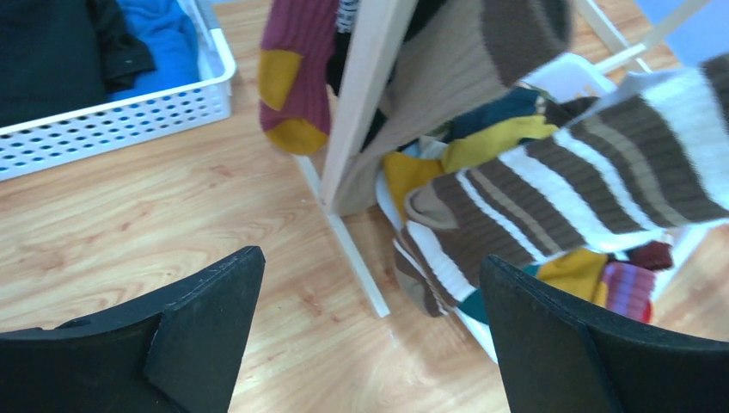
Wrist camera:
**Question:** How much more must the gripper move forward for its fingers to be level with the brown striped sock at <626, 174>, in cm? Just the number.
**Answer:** 3

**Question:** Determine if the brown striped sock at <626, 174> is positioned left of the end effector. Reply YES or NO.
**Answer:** NO

